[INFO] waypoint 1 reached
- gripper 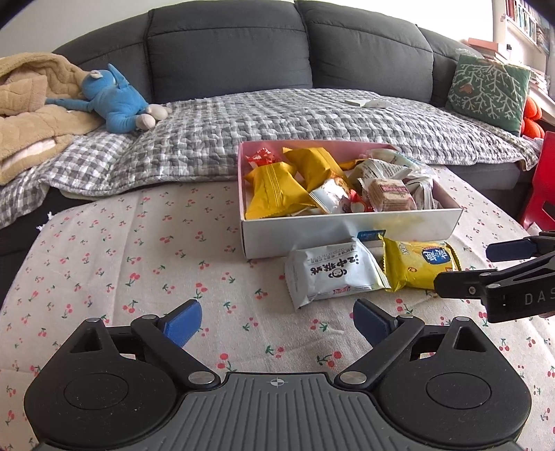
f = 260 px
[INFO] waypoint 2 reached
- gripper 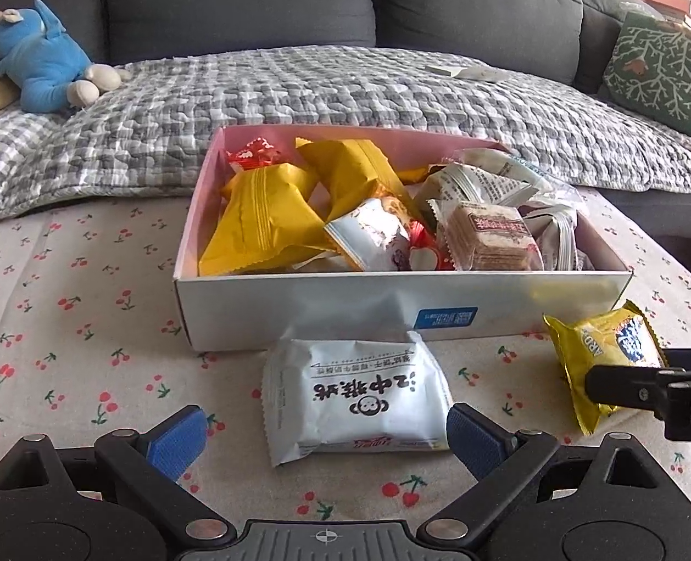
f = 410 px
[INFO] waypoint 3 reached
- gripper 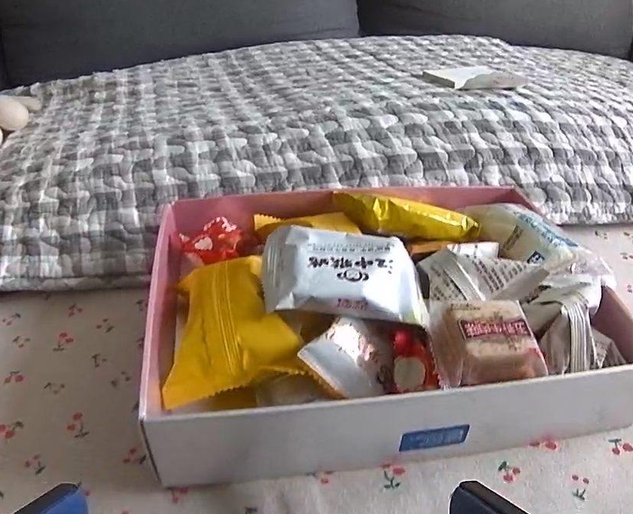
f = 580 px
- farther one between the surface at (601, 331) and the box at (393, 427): surface at (601, 331)
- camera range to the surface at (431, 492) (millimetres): 239
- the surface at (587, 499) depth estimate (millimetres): 231
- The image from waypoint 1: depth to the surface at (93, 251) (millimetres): 265
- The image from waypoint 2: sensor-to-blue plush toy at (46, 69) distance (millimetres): 449
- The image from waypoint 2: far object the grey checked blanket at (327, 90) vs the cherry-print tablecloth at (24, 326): grey checked blanket
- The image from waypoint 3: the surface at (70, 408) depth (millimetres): 293
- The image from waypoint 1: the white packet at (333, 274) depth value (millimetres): 208
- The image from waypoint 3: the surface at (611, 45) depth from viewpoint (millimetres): 968
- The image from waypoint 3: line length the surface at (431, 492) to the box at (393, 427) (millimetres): 37
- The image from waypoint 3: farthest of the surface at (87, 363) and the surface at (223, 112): surface at (223, 112)
